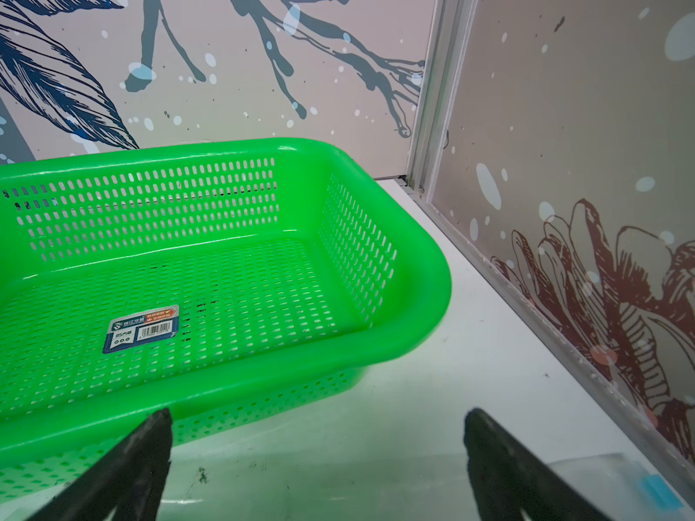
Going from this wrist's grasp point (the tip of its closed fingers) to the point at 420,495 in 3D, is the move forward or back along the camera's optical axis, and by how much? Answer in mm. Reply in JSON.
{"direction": "forward", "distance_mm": 74}

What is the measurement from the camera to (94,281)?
26.1 cm

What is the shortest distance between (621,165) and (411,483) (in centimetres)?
26.4

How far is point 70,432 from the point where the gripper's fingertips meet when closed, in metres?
0.082

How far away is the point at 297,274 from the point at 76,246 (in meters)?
0.222

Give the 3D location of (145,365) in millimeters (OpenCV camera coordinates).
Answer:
(-152, 73, 205)

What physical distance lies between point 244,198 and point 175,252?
92 millimetres

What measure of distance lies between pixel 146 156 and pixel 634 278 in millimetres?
430

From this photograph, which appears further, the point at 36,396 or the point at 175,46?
the point at 175,46

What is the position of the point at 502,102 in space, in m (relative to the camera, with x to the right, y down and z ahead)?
(0.173, -0.167, 0.349)

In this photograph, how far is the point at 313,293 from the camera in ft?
0.897

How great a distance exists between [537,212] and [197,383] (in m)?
0.347

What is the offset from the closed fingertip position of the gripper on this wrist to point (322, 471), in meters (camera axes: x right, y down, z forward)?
(-0.006, 0.066, 0.078)

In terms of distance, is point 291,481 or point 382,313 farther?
point 382,313

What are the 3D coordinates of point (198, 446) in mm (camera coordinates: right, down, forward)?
(-93, 108, 175)

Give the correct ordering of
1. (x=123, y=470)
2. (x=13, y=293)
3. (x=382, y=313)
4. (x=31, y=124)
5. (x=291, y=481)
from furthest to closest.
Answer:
(x=31, y=124) → (x=13, y=293) → (x=382, y=313) → (x=291, y=481) → (x=123, y=470)

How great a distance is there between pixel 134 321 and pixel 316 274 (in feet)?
0.541

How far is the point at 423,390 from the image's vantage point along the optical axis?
8.48 inches

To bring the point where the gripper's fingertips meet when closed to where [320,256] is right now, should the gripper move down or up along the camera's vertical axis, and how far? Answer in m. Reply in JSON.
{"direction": "up", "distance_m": 0.053}

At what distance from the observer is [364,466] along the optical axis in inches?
6.96

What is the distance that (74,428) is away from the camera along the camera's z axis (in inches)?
3.44

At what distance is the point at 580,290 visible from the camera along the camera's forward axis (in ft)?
0.972

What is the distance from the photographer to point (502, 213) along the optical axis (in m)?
0.376

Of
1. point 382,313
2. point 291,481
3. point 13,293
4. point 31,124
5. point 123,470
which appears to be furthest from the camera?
point 31,124

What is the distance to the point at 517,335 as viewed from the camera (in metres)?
0.262

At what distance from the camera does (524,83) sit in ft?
1.039

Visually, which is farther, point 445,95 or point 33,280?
point 445,95
